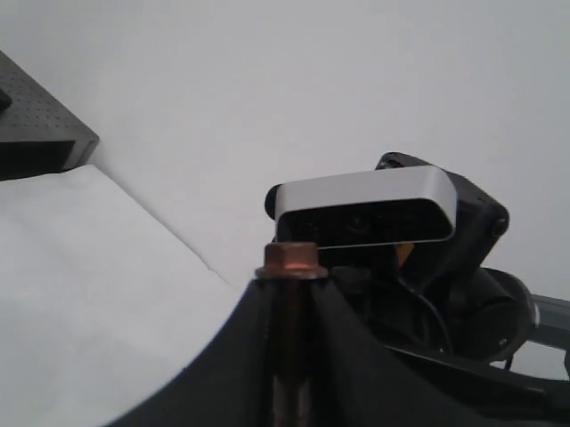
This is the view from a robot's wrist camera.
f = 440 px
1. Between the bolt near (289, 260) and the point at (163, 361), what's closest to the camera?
the bolt near (289, 260)
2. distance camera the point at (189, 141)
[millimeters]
about 831 mm
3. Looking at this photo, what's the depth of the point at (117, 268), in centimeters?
about 69.3 cm
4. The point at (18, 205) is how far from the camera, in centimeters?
about 66.4 cm
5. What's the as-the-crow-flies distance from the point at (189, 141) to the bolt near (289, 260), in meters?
about 0.753 m
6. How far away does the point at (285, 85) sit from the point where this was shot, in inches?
about 29.8 in
